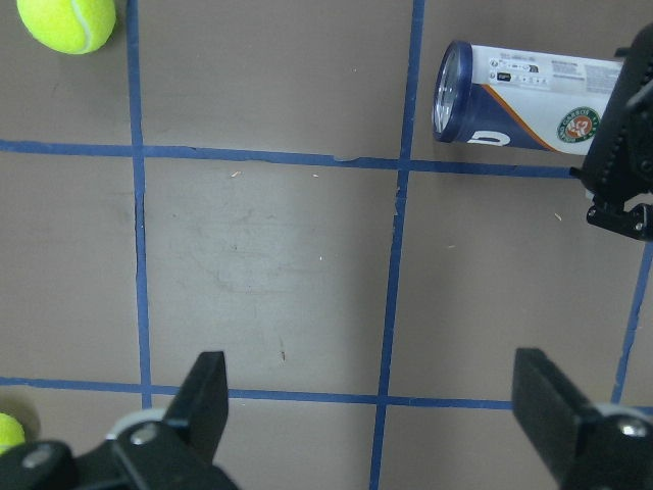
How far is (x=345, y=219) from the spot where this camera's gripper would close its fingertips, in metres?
0.29

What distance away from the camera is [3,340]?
18.51 inches

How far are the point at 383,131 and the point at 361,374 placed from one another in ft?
0.79

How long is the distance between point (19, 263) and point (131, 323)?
0.383ft

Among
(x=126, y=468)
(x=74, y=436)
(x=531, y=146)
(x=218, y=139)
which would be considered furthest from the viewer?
(x=74, y=436)

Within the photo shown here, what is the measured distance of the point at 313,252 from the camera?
451 mm

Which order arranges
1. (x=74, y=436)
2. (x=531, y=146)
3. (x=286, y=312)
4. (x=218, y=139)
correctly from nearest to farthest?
(x=531, y=146)
(x=218, y=139)
(x=286, y=312)
(x=74, y=436)

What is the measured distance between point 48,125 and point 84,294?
0.16 metres

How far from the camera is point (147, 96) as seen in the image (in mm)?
416

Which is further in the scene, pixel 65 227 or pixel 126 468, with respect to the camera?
pixel 65 227

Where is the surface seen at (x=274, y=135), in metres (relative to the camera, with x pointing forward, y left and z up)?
(0.425, 0.053, 0.096)

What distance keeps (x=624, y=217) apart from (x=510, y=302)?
0.538 ft

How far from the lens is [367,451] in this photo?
50.3cm

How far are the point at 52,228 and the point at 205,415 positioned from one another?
400mm

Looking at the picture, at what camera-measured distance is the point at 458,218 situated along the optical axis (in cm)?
44.4

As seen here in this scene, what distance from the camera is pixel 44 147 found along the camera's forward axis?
0.43 m

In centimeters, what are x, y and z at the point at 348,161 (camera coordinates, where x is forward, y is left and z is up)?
(43.1, -1.2, 7.3)

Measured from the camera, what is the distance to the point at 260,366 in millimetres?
479

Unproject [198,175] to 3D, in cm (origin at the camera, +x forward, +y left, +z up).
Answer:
(43.3, 12.4, 6.2)

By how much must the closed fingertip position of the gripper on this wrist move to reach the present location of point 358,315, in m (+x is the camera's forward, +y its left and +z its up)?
(0.307, -0.012, -0.033)

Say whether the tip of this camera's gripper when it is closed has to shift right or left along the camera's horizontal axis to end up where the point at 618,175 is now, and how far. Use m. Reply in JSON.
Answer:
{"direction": "right", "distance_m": 0.132}

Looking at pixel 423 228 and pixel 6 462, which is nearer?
pixel 6 462

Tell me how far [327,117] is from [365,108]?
35 millimetres

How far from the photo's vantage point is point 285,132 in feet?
1.39

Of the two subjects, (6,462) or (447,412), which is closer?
(6,462)

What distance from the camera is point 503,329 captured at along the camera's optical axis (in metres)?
0.47

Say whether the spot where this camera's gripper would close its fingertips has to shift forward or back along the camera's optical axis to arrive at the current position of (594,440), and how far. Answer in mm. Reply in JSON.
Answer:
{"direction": "back", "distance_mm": 61}
